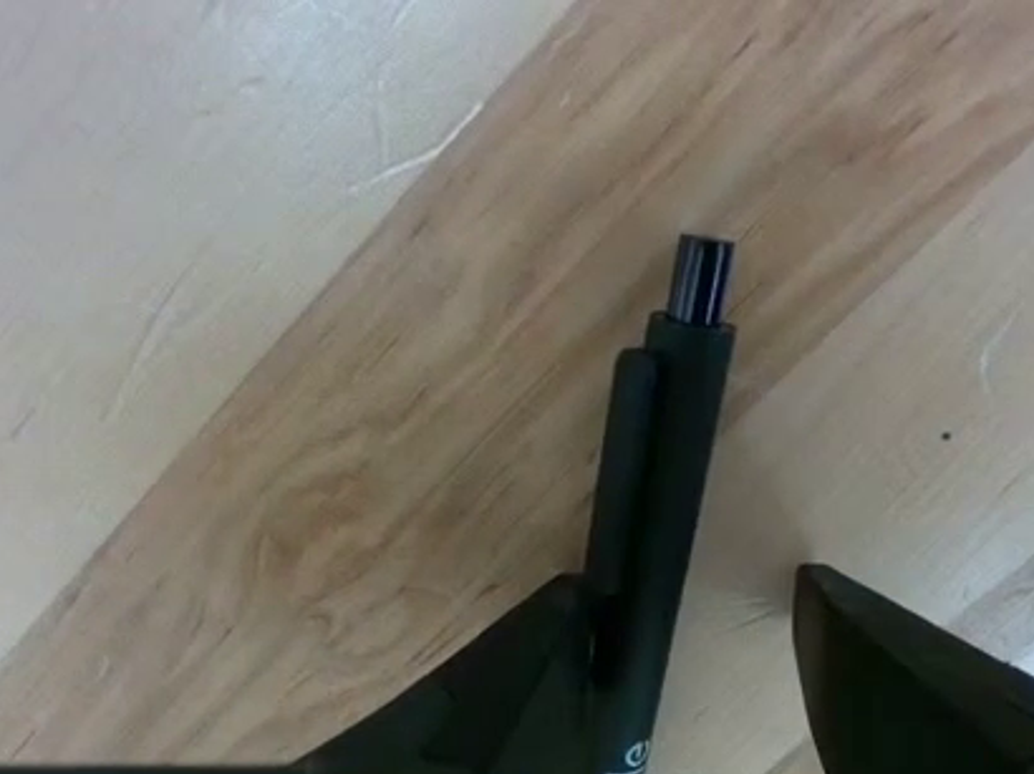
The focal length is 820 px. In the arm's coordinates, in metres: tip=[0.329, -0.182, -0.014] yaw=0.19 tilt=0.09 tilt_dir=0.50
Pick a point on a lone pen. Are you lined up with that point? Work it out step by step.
Lone pen: at (651, 530)
Going straight down, the gripper lands at: (684, 604)
Offset right in the picture ≈ -0.005 m
Offset up in the picture ≈ 0.015 m
Picture right, in the arm's axes = (cos(yaw), sin(yaw)) = (cos(0.19), sin(0.19)) = (0.982, 0.189)
Picture up, in the arm's axes = (-sin(yaw), cos(yaw)) = (-0.189, 0.982)
Move = offset right * picture right + offset up * picture up = -0.005 * (0.982, 0.189) + 0.015 * (-0.189, 0.982) = (-0.008, 0.014) m
New position = tip + move = (0.329, -0.182) + (-0.008, 0.014) = (0.321, -0.168) m
Length of the move = sqrt((-0.008)^2 + 0.014^2) = 0.016 m
Lined up (within 0.02 m)? 0.016 < 0.02, so yes
